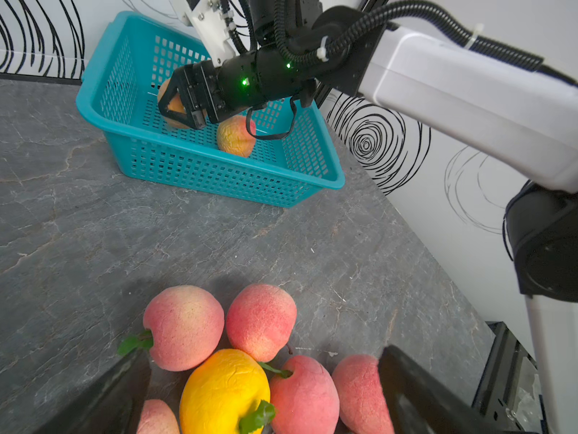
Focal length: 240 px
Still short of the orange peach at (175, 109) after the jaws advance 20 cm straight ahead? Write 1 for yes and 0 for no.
1

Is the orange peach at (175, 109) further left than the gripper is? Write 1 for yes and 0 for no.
1

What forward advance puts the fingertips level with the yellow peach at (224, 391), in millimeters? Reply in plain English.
The approach-axis offset between the TCP and the yellow peach at (224, 391) is 56 mm.

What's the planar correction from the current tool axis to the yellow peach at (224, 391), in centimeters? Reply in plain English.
The alignment correction needed for the yellow peach at (224, 391) in the end effector's frame is 3.2 cm to the left and 11.9 cm down.

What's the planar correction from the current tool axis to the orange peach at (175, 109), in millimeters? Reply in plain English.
In the gripper frame, pointing the fingers straight at the orange peach at (175, 109) calls for a shift of 124 mm to the left and 64 mm up.

